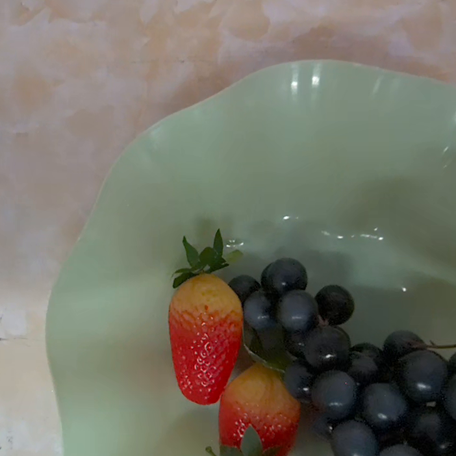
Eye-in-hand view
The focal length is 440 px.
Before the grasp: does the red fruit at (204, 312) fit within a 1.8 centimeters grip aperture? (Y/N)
N
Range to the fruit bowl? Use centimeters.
~20.6 centimeters
